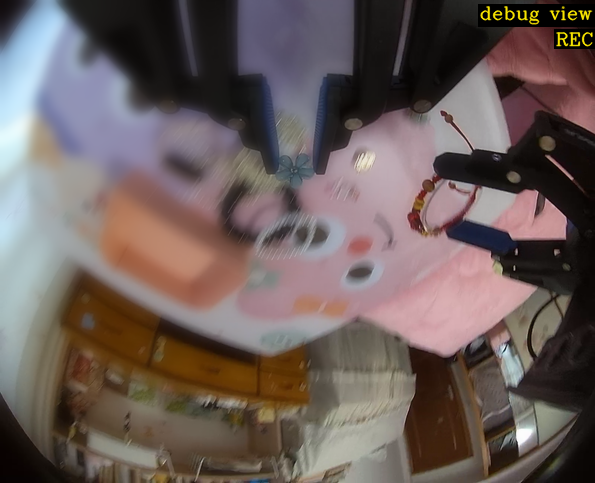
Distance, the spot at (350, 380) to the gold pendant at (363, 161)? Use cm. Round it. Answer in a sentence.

I get 137 cm.

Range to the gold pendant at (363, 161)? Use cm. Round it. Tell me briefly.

Somewhere near 22 cm.

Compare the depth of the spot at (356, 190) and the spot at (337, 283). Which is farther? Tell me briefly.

the spot at (337, 283)

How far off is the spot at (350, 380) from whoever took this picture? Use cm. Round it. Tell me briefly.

About 112 cm.

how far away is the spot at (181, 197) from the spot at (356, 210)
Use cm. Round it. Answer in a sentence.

The distance is about 20 cm.

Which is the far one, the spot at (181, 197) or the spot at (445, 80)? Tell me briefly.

the spot at (181, 197)

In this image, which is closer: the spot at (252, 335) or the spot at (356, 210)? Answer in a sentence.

Pretty sure it's the spot at (356, 210).

